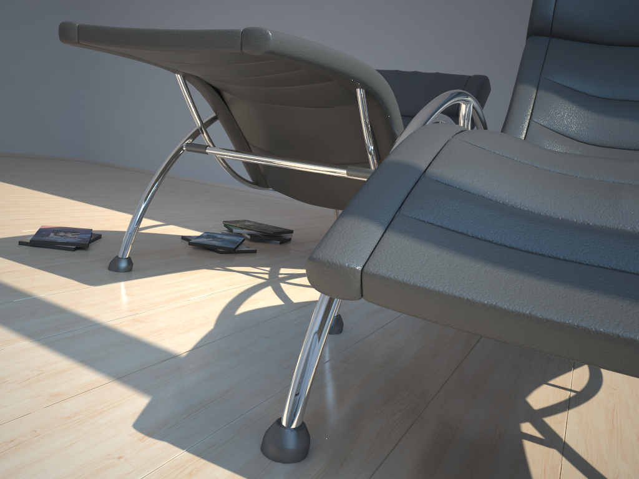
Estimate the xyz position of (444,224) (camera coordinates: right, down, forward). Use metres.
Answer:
(0.15, -0.02, 0.68)

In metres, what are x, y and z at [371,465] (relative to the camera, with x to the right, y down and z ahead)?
(0.08, 0.35, 0.85)

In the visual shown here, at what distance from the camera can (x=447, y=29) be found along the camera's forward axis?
4470 mm

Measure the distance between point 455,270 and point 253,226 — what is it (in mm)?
2224

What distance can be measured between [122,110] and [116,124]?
0.59 feet

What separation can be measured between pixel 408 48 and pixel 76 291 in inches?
151

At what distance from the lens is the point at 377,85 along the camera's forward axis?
153 centimetres

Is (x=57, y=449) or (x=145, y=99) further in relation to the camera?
(x=145, y=99)

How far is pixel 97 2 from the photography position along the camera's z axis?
20.1 feet

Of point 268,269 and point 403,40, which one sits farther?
point 403,40

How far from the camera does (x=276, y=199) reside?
198 inches

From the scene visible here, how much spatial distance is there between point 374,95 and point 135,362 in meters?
0.95

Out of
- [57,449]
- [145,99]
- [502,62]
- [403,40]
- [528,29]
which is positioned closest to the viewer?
[57,449]

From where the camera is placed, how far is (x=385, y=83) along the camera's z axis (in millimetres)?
1572

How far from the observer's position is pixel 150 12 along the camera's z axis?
5.81 meters

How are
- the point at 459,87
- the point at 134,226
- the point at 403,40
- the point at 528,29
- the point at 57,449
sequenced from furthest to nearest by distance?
the point at 403,40 → the point at 459,87 → the point at 528,29 → the point at 134,226 → the point at 57,449

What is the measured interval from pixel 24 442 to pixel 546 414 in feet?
3.11

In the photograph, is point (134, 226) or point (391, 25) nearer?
point (134, 226)

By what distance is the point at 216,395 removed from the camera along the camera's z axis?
1010mm

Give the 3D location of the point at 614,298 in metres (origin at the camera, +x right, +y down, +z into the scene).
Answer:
(0.29, 0.06, 0.54)

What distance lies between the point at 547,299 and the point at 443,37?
4365 mm

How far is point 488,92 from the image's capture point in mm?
2786

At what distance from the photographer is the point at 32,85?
5.78 meters
